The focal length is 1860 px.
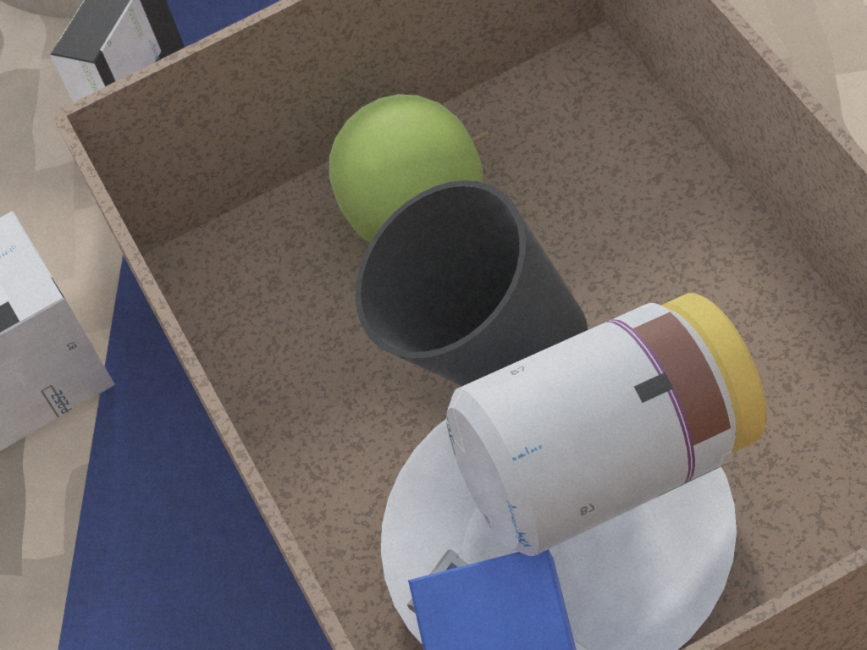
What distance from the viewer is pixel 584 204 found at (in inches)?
37.74

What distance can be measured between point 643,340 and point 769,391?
147 millimetres

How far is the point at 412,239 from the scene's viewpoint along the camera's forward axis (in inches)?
33.49

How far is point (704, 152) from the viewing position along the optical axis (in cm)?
96.5

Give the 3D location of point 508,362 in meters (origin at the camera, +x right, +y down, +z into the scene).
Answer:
(0.033, 0.017, 0.816)

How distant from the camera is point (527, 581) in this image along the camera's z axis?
0.77 m

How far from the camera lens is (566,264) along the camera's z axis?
3.082ft

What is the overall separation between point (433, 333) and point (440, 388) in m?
0.05

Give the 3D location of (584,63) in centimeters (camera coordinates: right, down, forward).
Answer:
(8.2, -14.3, 101.2)

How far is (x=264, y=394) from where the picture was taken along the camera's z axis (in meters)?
0.93

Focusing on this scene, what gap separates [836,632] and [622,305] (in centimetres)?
23.7

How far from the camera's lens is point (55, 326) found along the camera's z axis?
0.89m

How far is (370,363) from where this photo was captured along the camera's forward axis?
3.036 feet

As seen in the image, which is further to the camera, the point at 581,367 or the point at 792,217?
the point at 792,217

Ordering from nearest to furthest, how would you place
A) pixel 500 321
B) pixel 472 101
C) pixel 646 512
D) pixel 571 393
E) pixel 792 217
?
1. pixel 571 393
2. pixel 500 321
3. pixel 646 512
4. pixel 792 217
5. pixel 472 101

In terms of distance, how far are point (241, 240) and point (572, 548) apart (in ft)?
0.85

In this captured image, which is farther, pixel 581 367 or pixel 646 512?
pixel 646 512
